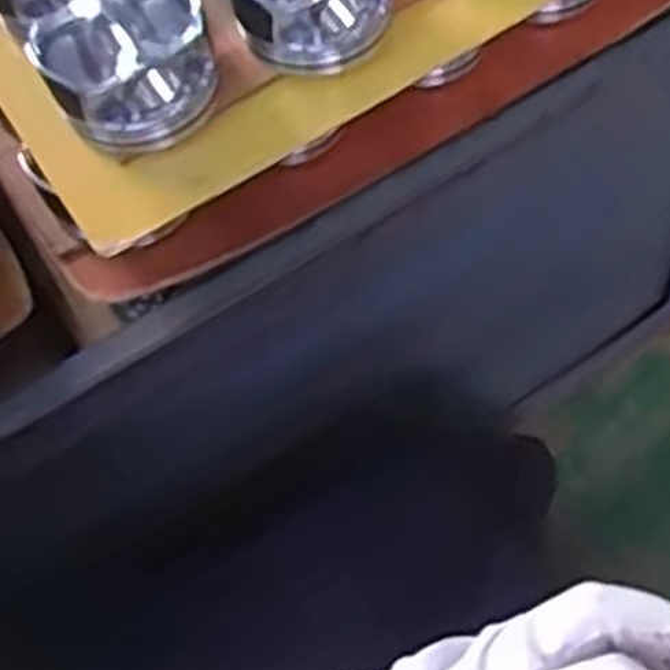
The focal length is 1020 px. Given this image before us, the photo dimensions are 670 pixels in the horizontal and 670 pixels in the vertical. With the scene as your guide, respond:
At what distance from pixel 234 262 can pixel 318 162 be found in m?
0.076

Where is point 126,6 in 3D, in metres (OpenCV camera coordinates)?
(-0.100, -0.159, 0.491)

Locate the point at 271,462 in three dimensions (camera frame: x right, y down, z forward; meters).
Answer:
(-0.043, 0.088, 0.734)

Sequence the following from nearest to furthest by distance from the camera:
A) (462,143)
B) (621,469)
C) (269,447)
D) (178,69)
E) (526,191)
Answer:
(178,69)
(462,143)
(526,191)
(269,447)
(621,469)

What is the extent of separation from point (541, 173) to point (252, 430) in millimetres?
247

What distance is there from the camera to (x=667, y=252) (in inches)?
34.97

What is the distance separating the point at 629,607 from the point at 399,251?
0.990 ft

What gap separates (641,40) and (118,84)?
29.9 centimetres

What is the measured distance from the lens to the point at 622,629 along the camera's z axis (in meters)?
0.301

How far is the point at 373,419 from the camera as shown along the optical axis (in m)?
0.747

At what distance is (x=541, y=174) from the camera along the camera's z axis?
23.82 inches

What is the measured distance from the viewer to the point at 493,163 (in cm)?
56.0

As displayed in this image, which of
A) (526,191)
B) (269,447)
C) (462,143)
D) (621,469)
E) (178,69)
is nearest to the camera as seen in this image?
(178,69)

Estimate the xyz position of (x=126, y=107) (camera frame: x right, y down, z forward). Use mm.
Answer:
(-96, -106, 476)

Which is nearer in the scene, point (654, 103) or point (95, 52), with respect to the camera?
point (95, 52)

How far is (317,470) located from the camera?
2.441 feet

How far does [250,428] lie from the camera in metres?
0.664

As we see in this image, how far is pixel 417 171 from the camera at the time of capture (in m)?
0.541

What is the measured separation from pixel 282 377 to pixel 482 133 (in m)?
0.189

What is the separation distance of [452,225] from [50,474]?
0.838 ft

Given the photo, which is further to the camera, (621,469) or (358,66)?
(621,469)

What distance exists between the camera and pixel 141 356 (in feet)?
1.680

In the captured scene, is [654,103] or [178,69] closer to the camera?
[178,69]
